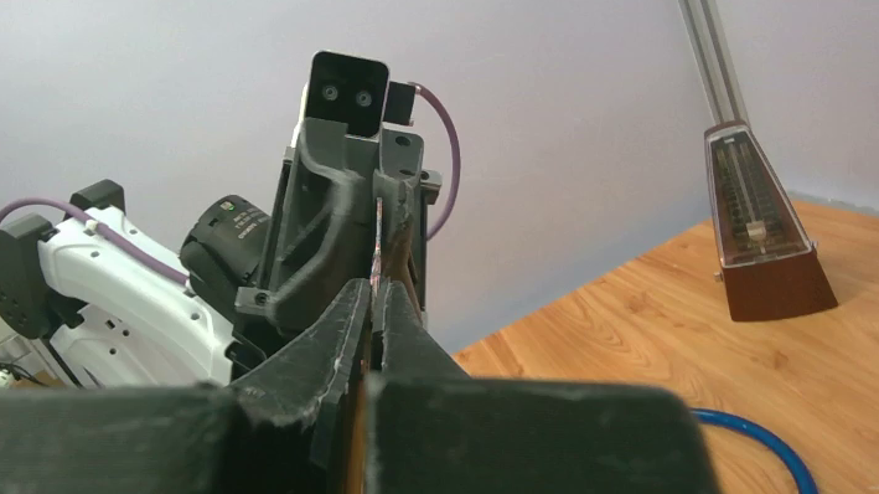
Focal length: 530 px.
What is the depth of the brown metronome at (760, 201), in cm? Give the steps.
Actual size ~ 20.4 cm
Endpoints: (744, 123), (785, 317)
Size in the image = sqrt((785 - 744)**2 + (317 - 123)**2) = 198 px
Distance = focal length * actual size / size in the image = 530 * 20.4 / 198 = 54.6 cm
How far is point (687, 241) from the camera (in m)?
0.752
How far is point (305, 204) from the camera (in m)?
0.228
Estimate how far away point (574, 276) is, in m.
0.827
